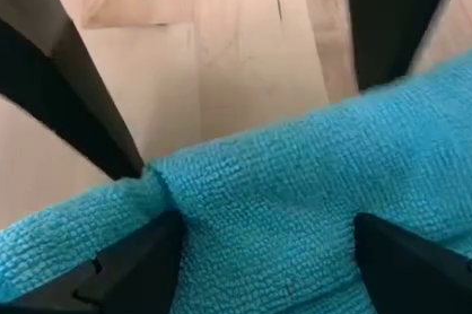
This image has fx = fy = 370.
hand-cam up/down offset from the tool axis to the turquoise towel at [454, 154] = 2.0 cm up.
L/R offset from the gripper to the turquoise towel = 5.8 cm right.
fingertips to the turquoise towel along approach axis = 1.2 cm.
